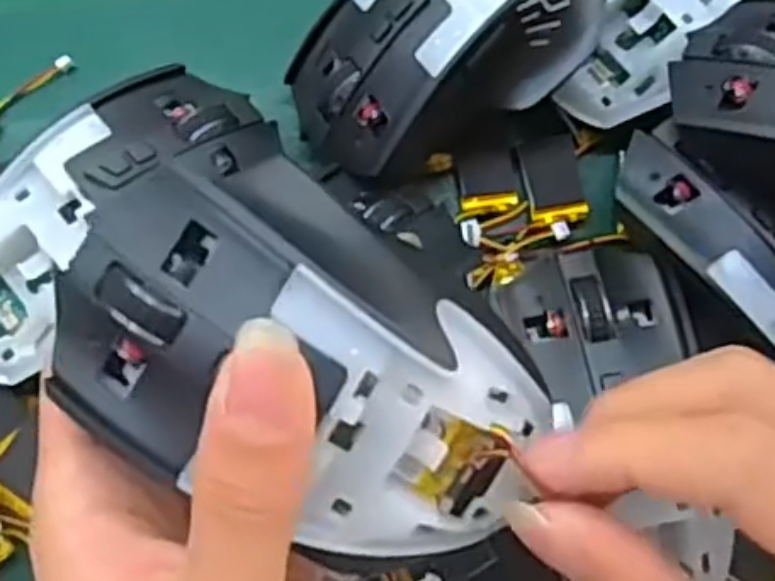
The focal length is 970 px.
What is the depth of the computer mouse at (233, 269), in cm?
21.5
